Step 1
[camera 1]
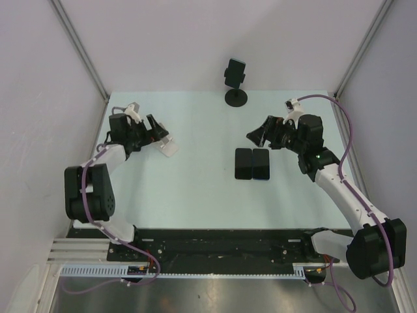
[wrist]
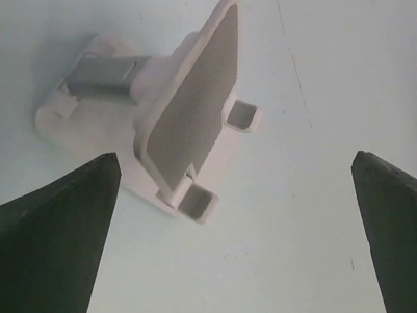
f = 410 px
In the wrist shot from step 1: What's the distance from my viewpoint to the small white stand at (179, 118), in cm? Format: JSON {"value_cm": 13.6}
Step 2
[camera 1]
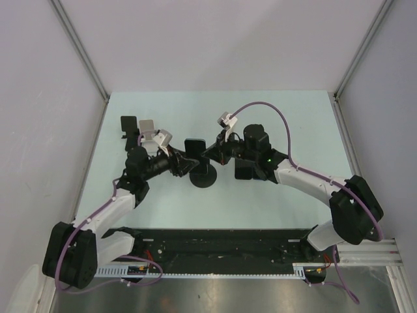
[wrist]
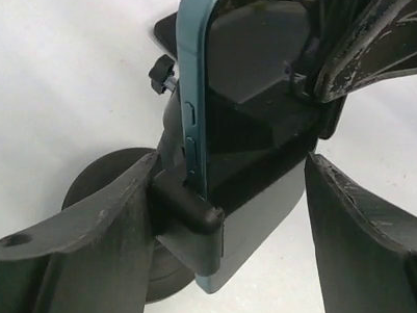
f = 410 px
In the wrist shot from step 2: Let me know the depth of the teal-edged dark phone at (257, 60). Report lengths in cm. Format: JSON {"value_cm": 11.6}
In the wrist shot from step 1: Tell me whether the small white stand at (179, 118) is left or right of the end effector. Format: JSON {"value": "left"}
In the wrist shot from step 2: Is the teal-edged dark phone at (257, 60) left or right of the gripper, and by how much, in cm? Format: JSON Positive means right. {"right_cm": 0.7}
